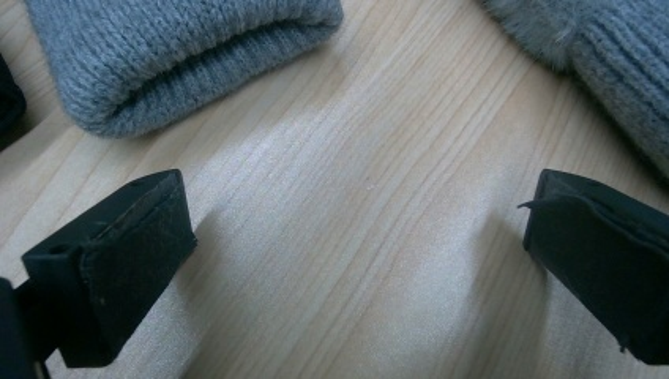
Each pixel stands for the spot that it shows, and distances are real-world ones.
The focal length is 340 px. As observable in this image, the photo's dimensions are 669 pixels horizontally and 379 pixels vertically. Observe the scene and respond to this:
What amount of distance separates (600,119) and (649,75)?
0.073ft

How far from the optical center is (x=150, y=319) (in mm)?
88

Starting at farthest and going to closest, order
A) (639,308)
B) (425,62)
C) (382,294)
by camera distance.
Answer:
(425,62), (382,294), (639,308)

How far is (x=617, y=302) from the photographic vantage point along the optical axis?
0.063 m

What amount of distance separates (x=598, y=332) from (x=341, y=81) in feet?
0.341

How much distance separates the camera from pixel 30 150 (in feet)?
0.349

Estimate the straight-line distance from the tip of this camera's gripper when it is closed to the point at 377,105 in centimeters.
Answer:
3.1

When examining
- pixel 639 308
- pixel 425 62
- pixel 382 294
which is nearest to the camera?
pixel 639 308

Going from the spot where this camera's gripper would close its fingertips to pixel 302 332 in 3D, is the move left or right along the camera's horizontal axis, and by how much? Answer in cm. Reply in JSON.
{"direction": "left", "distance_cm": 1.8}

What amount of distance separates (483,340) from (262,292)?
5.9 centimetres

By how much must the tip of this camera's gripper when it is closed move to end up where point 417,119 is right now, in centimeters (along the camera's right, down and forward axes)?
(1.7, -2.5, 0.1)

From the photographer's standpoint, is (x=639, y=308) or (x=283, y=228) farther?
(x=283, y=228)

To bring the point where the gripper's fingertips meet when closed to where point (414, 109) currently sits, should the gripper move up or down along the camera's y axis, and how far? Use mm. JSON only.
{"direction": "up", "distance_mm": 28}

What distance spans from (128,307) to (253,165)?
5.4 centimetres

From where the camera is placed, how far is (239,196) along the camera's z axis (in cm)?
10.1

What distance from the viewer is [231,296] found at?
3.57 inches

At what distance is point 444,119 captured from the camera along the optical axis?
4.43 inches

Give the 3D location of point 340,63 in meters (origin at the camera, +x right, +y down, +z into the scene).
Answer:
(0.002, -0.044, 0.120)

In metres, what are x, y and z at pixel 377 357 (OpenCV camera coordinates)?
(0.011, 0.042, 0.085)

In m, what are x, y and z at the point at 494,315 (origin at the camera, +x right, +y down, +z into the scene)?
(0.042, 0.033, 0.090)

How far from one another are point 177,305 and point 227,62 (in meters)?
0.071

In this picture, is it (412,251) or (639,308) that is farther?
(412,251)

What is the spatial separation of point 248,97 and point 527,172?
0.093 metres

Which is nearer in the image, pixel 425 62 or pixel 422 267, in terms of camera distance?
pixel 422 267

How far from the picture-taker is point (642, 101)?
0.311 feet

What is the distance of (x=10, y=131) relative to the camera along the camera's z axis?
109mm

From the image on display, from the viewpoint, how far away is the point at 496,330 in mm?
88
